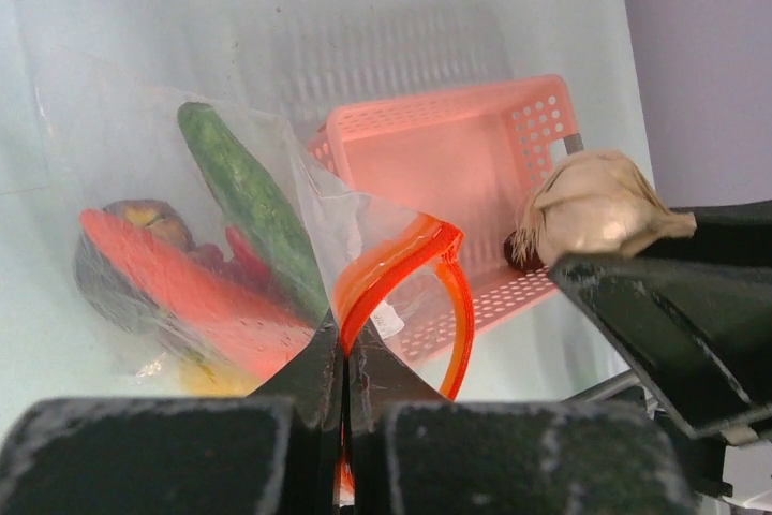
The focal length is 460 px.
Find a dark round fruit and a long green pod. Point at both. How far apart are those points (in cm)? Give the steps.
Dark round fruit: at (148, 215), depth: about 34.8 cm
Long green pod: at (250, 199), depth: about 35.6 cm
Gap across the image: about 7.7 cm
Depth gap = 35.6 - 34.8 = 0.8 cm
Total distance = sqrt(gap across the image^2 + depth gap^2) = sqrt(7.7^2 + 0.8^2) = 7.7 cm
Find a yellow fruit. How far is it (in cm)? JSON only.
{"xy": [207, 376], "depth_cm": 35.3}
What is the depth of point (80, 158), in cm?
33.1
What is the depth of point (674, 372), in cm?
17.8
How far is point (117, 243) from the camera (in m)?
0.33
